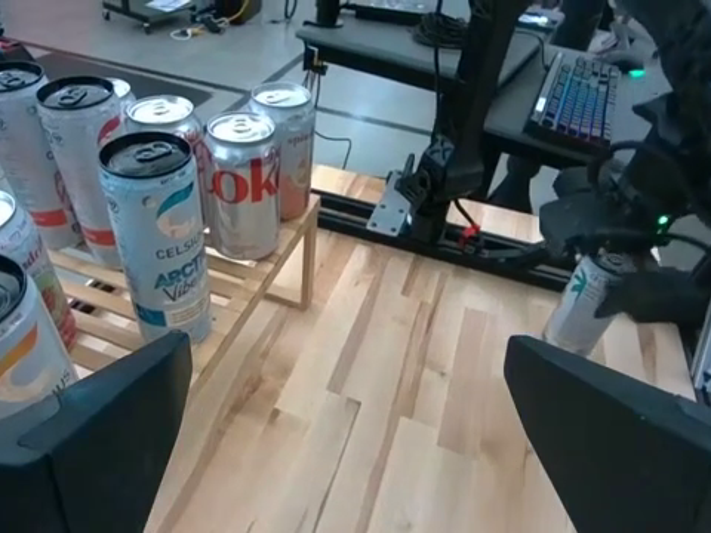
> From the camera's view, which way should the gripper move to get away from the silver Diet Coke can near [240, 132]: left or right?
Right
> If the gripper pushed the silver Diet Coke can near [240, 132] sideways away from itself, which way would the silver Diet Coke can near [240, 132] slide, left or right, from the camera's view?
Left
> If a function returns true when its first argument is farther from the camera, does `check(the silver-and-red can near [280, 101], the silver-topped can near [148, 168])` return true?
Yes
> Which side of the silver-topped can near [148, 168], left or right from the camera's view, is nearer to the silver-and-red can near [280, 101] for a hand to reach in?
Right
> If the silver-topped can near [148, 168] slides left in the image, does the sideways gap between it and the silver-and-red can near [280, 101] get smaller?
No
